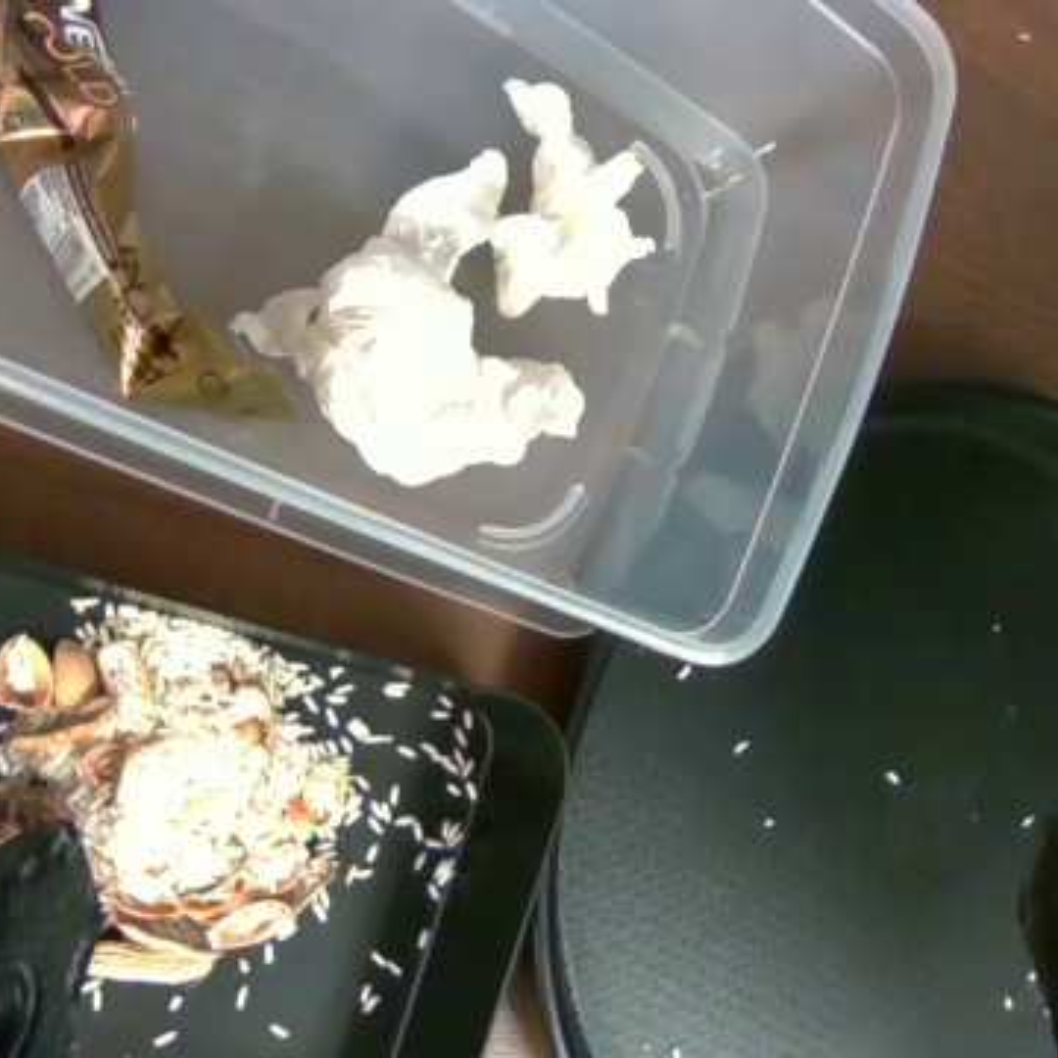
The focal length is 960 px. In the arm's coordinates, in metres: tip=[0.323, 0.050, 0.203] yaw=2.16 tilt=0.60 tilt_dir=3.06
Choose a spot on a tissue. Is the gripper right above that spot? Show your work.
Tissue: pixel (433, 324)
Going straight down, the gripper lands at: (291, 641)
Error right in the picture ~ 0.030 m
Error up in the picture ~ 0.090 m
Picture right, in the arm's axes = (cos(yaw), sin(yaw)) = (cos(2.16), sin(2.16)) = (-0.556, 0.831)
Picture up, in the arm's axes = (-sin(yaw), cos(yaw)) = (-0.831, -0.556)
Move = error right * picture right + error up * picture up = 0.030 * (-0.556, 0.831) + 0.090 * (-0.831, -0.556) = (-0.091, -0.025) m
Goal = tip + move = (0.323, 0.050) + (-0.091, -0.025) = (0.232, 0.025) m
Distance to move = sqrt((-0.091)**2 + (-0.025)**2) = 0.094 m
Lined up (within 0.02 m)? 0.094 >= 0.02, so no
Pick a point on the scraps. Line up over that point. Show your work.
Scraps: pixel (154, 809)
Going straight down, the gripper lands at: (291, 641)
Error right in the picture ~ -0.039 m
Error up in the picture ~ -0.045 m
Picture right, in the arm's axes = (cos(yaw), sin(yaw)) = (cos(2.16), sin(2.16)) = (-0.556, 0.831)
Picture up, in the arm's axes = (-sin(yaw), cos(yaw)) = (-0.831, -0.556)
Move = error right * picture right + error up * picture up = -0.039 * (-0.556, 0.831) + (-0.045) * (-0.831, -0.556) = (0.059, -0.007) m
Goal = tip + move = (0.323, 0.050) + (0.059, -0.007) = (0.382, 0.043) m
Distance to move = sqrt(0.059**2 + (-0.007)**2) = 0.059 m
Lined up before the move (within 0.02 m)? 0.059 >= 0.02, so no
